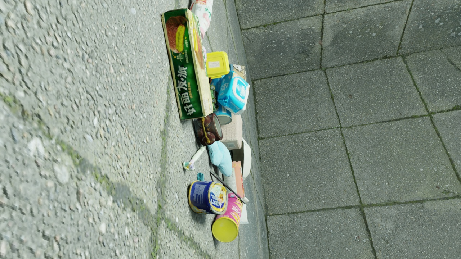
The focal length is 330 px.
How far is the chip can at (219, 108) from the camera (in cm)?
113.7
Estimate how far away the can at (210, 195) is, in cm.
77.1
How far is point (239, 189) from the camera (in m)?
1.105
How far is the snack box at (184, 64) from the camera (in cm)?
77.0
